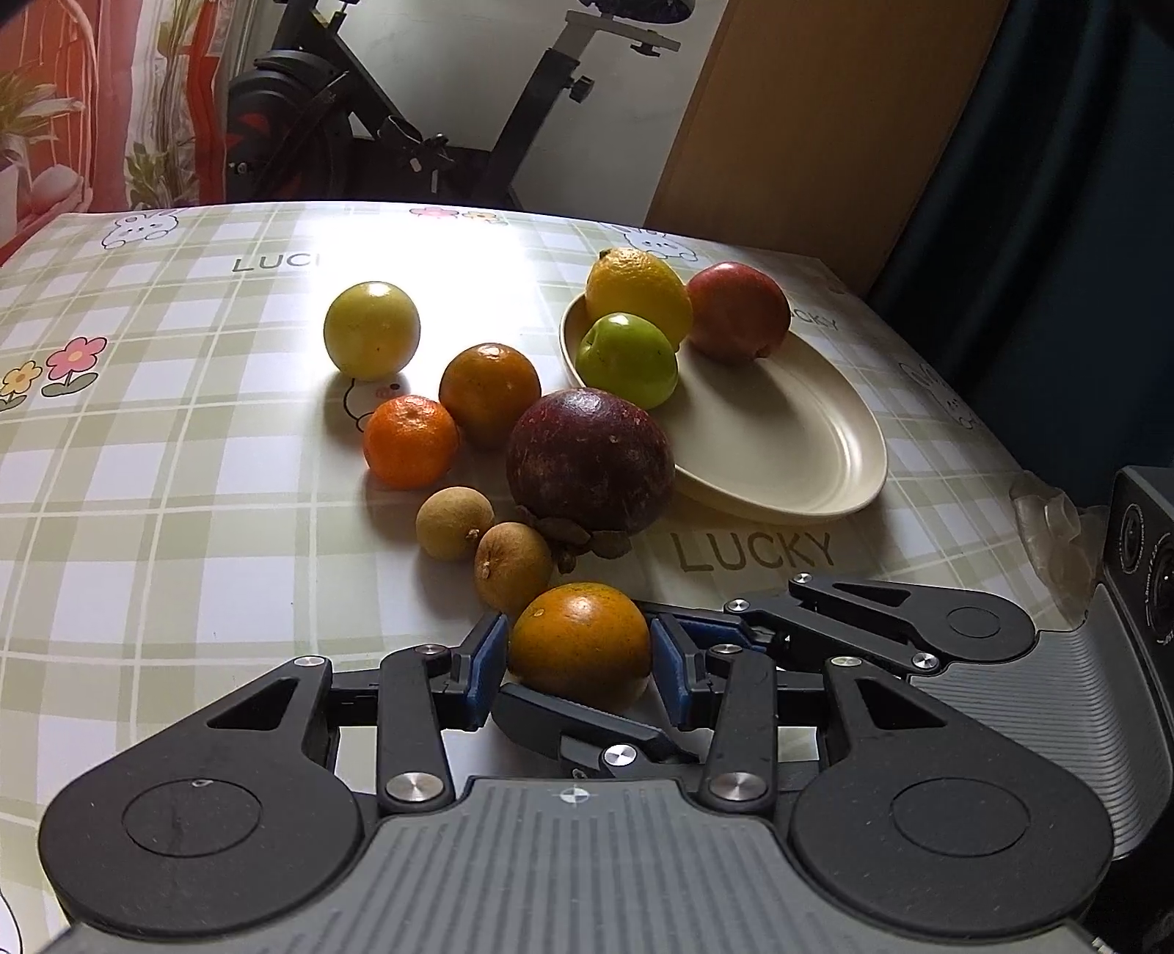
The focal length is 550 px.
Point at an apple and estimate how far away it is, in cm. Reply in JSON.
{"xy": [625, 356], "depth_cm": 23.9}
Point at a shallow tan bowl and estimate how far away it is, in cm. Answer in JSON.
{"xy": [776, 439], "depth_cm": 28.9}
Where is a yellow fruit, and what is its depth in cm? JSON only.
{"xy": [580, 643], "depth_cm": 13.7}
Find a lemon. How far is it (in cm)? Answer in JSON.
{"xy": [373, 323], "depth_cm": 21.5}
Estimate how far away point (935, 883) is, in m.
0.036
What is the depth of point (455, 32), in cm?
90.3
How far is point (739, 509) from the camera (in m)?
0.220
